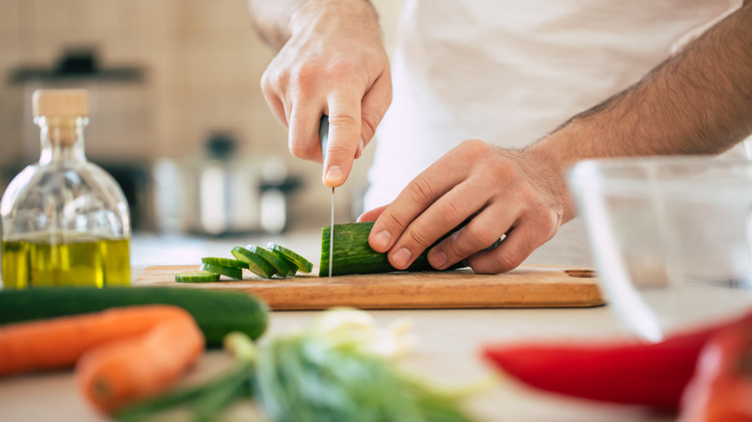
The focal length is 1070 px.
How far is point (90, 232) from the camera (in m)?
0.787
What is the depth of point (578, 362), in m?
0.561
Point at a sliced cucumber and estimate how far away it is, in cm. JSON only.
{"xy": [225, 262], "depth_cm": 91.3}
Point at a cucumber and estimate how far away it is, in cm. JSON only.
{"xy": [362, 252], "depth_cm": 93.3}
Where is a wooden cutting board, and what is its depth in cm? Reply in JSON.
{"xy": [404, 288], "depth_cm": 82.7}
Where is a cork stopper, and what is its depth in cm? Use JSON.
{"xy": [60, 103], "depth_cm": 76.1}
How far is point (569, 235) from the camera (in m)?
1.144
